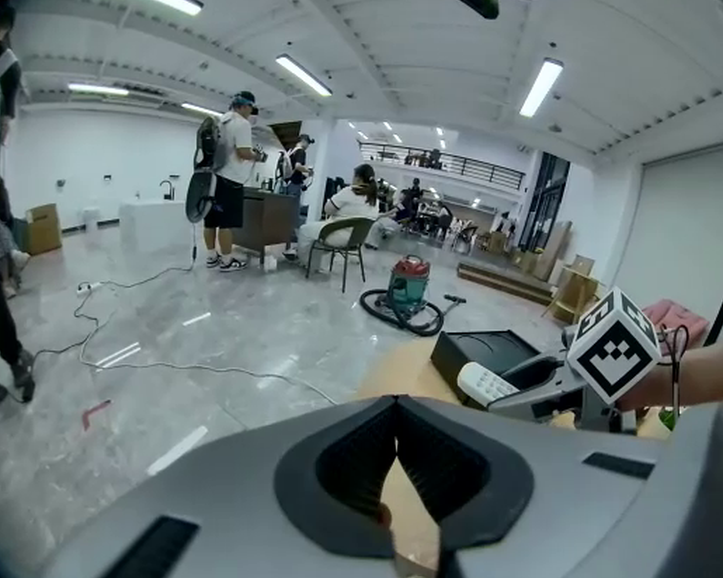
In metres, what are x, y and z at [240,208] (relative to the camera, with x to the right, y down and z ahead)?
(-1.103, -0.724, 1.774)

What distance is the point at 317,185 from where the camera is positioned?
14.174ft

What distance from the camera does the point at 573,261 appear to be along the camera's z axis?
265.1cm

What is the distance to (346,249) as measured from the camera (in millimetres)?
1903

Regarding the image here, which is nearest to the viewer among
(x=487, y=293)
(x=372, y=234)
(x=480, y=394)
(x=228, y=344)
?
(x=480, y=394)

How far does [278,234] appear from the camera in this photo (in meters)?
2.336

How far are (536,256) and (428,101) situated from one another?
3843 mm

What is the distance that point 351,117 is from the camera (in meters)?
3.737

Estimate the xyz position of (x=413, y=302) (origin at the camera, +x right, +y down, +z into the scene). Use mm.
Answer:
(418, 109, 1675)

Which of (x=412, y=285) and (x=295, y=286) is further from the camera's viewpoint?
(x=295, y=286)

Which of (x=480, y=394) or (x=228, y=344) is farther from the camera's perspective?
(x=228, y=344)

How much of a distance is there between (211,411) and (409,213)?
3.722m

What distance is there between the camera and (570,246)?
2.813 metres

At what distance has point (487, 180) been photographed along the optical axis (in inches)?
174.45

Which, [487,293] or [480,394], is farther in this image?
[487,293]

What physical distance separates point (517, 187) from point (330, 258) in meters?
5.148

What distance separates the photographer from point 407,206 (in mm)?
3543

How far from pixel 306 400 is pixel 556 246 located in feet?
15.046

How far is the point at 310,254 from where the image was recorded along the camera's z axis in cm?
201.3

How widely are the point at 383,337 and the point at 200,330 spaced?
1115 mm

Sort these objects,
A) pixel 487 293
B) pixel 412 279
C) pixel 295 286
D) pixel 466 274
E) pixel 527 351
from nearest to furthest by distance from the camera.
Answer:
pixel 527 351
pixel 412 279
pixel 295 286
pixel 487 293
pixel 466 274

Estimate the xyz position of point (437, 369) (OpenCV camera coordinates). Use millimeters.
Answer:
(166, 182, 435)

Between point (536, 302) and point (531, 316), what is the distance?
98.9 cm
